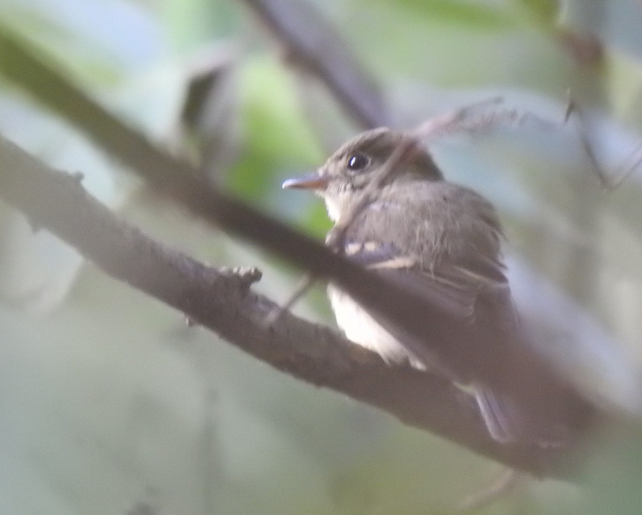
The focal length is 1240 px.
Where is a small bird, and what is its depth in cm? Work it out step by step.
Location: (432, 261)
Opposite edges: (350, 141), (540, 444)
Apparent size = sqrt((540 - 350)^2 + (444 - 141)^2) = 358 px
Physical size ≈ 9.5 cm
Distance = focal length * physical size / apparent size = 1240 * 9.5 / 358 = 32.9 cm
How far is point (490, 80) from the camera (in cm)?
34.3
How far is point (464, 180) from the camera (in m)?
0.35
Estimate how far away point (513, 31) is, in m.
0.34
